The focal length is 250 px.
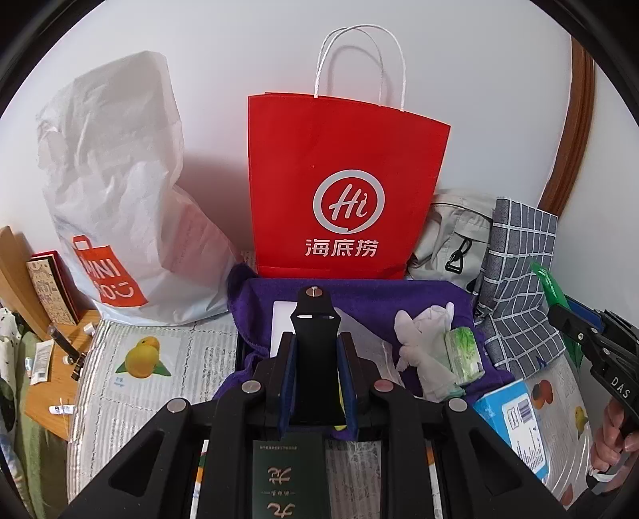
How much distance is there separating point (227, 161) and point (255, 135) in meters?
0.14

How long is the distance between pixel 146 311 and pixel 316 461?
0.24 meters

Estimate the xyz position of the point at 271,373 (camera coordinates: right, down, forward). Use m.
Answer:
(-0.016, 0.035, 0.084)

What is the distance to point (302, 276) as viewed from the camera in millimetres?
346

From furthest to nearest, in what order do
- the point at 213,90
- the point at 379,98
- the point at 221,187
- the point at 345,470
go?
1. the point at 221,187
2. the point at 379,98
3. the point at 213,90
4. the point at 345,470

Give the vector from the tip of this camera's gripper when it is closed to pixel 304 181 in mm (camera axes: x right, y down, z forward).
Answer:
(-12, -137, 118)

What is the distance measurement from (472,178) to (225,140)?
456 millimetres

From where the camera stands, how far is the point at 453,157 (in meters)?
0.36

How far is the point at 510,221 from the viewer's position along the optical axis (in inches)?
10.59

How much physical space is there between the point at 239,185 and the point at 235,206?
38mm

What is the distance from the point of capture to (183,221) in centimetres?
21.9

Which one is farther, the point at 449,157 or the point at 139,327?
the point at 449,157

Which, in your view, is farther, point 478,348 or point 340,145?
point 478,348

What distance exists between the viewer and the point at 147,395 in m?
0.22

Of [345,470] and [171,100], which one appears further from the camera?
[345,470]

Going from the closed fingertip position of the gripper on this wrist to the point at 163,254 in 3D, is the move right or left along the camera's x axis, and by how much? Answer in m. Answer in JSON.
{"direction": "left", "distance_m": 0.140}

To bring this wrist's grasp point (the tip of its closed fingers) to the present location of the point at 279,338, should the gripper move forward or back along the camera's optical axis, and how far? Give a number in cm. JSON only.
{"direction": "forward", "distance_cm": 14.0}

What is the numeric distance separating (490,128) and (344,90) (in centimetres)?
29.6

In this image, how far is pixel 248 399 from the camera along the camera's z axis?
68 millimetres

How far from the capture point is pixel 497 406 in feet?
0.65

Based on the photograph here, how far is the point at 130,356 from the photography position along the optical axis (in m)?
0.25

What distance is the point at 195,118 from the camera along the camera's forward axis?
0.27 metres

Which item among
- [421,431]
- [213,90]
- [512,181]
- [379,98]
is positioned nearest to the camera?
[421,431]

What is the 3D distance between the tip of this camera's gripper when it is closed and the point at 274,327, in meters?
0.16

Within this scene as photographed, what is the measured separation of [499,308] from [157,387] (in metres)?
0.53

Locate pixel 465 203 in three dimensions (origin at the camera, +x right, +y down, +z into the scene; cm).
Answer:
(22.3, -11.0, 30.6)

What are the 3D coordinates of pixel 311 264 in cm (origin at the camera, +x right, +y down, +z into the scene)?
(-0.5, -1.8, 33.3)
